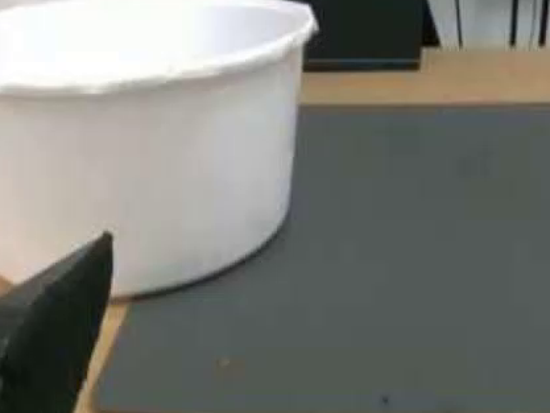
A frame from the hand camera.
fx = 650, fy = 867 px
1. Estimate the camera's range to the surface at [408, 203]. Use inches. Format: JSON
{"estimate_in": 16.6}
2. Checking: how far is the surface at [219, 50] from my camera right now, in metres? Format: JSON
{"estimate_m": 0.476}
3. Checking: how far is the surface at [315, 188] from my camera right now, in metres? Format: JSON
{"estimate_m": 0.449}
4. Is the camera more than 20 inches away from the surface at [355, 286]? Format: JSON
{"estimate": false}
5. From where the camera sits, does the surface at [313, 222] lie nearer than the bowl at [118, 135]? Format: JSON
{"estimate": false}
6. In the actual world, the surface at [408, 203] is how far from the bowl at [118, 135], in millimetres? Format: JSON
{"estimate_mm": 204}
